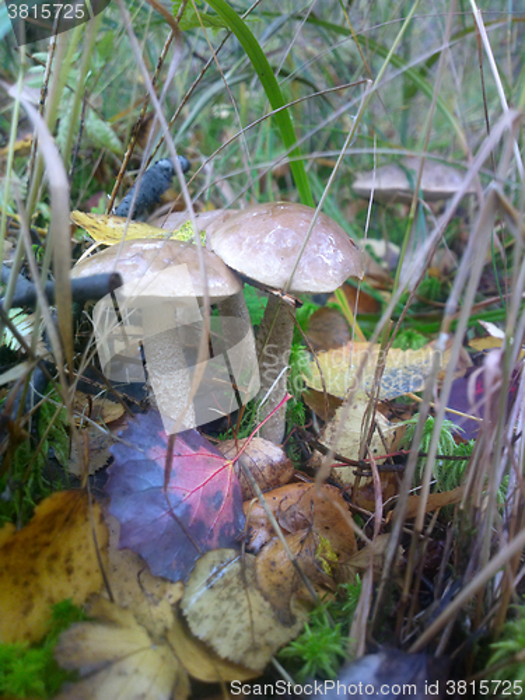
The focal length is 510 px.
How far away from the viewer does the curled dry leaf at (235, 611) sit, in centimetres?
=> Roughly 14.3 centimeters.
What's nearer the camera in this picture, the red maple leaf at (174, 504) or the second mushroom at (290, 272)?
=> The red maple leaf.
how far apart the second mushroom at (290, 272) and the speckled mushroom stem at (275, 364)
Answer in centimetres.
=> Roughly 6.5 centimeters.
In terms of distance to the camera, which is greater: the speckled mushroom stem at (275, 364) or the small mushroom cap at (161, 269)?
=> The speckled mushroom stem.
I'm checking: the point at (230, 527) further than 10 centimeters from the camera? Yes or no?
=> Yes.
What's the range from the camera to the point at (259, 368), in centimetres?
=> Roughly 24.5 centimeters.
